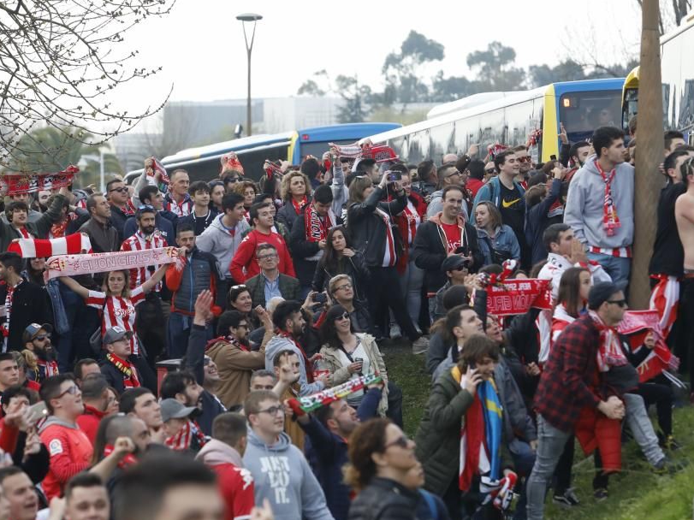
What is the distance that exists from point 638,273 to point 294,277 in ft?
13.3

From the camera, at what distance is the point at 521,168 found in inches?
627

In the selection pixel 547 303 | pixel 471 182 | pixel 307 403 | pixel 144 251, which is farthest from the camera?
pixel 471 182

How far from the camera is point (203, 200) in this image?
15.5m

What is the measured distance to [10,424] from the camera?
8.52 m

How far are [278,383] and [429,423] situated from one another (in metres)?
1.26

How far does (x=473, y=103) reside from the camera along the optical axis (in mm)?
29264

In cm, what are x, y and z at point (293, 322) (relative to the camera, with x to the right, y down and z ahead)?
(-46, 54, 1152)

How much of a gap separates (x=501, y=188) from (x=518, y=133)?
370 inches

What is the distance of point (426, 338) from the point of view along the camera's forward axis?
49.0ft

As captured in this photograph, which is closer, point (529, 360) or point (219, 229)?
point (529, 360)

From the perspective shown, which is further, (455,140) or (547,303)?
(455,140)

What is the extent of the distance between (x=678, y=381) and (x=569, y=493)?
133 cm

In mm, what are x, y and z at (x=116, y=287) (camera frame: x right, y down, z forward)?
(-2348, 284, 13592)

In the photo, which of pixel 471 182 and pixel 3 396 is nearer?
pixel 3 396

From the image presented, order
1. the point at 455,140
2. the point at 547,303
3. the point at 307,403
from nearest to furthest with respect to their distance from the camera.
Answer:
the point at 307,403
the point at 547,303
the point at 455,140

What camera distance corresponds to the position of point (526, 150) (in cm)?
1650

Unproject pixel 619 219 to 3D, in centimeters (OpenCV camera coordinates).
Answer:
(233, -35, 1145)

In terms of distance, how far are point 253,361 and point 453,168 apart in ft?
17.4

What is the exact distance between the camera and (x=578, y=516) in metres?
9.74

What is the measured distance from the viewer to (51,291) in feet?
44.9

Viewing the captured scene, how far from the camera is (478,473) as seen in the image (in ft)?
30.1

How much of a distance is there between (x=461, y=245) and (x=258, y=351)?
3241 millimetres
